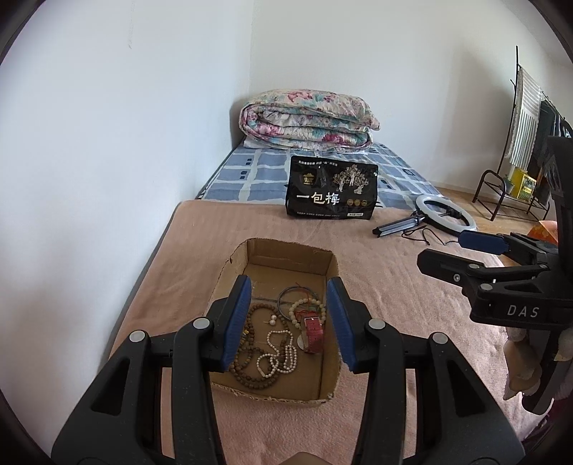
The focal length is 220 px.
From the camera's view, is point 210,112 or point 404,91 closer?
point 210,112

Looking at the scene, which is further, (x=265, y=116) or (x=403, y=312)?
(x=265, y=116)

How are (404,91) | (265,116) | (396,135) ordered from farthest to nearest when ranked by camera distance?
(396,135)
(404,91)
(265,116)

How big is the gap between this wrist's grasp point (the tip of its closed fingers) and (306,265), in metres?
0.282

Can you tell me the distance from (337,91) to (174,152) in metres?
1.310

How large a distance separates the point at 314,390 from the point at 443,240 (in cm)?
54.1

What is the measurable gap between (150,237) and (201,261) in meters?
0.139

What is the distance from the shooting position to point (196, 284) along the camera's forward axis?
37.1 cm

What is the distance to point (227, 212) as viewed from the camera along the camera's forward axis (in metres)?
0.559

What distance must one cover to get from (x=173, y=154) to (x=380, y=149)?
1.308 meters

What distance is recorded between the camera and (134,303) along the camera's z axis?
0.309 meters

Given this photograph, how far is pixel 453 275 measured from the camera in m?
0.112

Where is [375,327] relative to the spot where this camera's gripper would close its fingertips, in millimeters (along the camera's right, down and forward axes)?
(33, 3, -59)

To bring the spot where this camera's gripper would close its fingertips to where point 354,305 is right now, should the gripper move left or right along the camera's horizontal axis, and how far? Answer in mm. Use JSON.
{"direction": "right", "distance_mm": 29}

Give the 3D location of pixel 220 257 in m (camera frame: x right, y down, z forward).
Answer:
(-0.138, 0.066, 0.434)

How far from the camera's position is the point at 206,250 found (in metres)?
0.446

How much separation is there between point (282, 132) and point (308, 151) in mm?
173

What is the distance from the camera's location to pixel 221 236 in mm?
489

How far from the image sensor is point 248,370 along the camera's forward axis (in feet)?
0.819

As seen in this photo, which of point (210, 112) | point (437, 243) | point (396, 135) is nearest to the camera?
point (437, 243)

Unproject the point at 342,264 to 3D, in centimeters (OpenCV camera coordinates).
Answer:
(11.3, 8.0, 44.3)

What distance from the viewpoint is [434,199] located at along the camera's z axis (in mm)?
723

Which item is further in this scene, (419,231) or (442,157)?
(442,157)

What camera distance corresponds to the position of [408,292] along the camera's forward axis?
0.380m

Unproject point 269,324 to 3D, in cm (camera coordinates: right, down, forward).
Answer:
(-2.7, 15.4, 31.7)

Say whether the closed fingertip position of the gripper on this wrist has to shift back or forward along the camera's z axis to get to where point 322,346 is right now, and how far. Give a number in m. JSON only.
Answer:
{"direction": "forward", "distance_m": 0.122}

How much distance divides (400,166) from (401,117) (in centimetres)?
66.4
